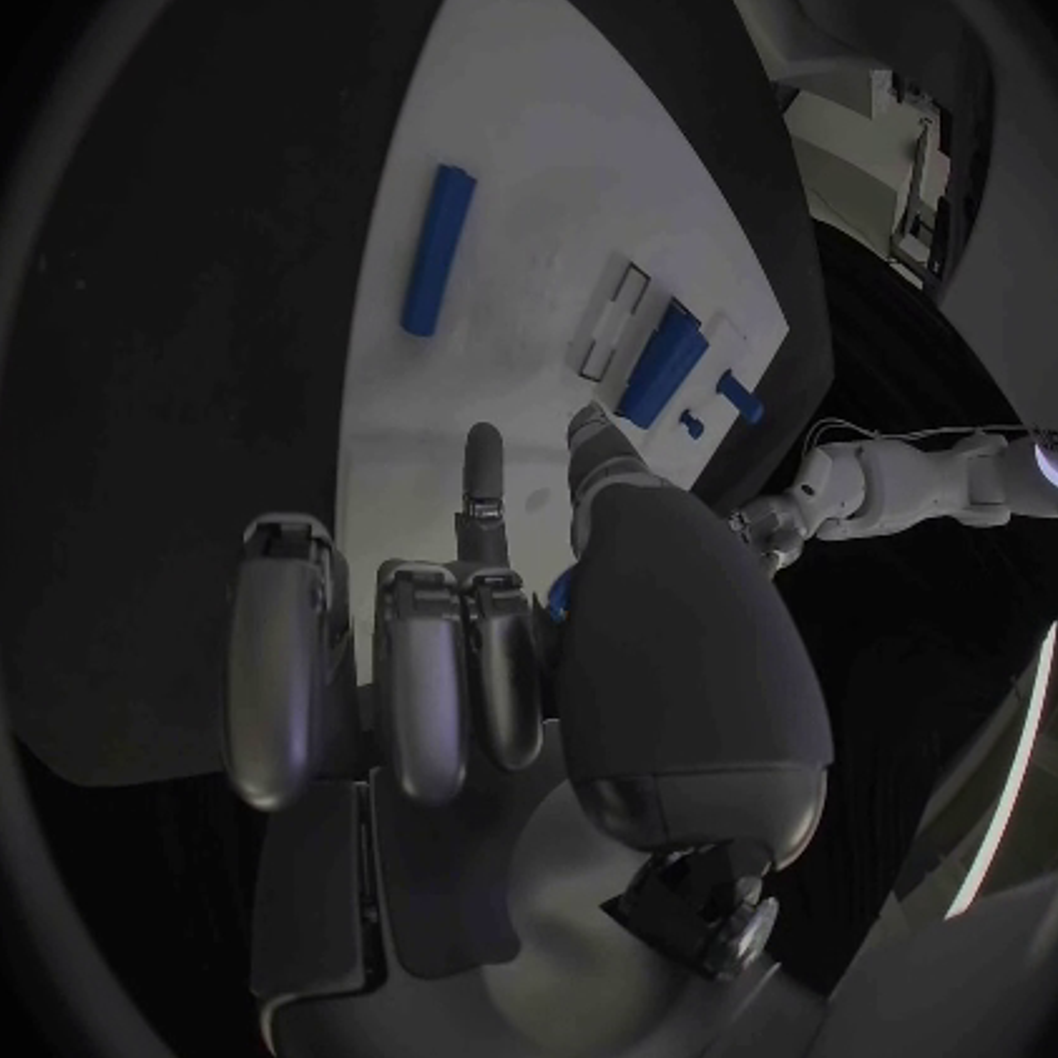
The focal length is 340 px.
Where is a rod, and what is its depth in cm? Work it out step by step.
Pixel: (433, 247)
Opposite edges: (412, 332), (458, 170)
Apparent size = sqrt((458 - 412)^2 + (332 - 170)^2) = 168 px
Real size: about 5.1 cm
Depth = focal length * real size / apparent size = 340 * 5.1 / 168 = 10.3 cm
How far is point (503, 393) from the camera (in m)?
0.18
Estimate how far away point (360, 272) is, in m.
0.10
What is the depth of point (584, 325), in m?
0.17
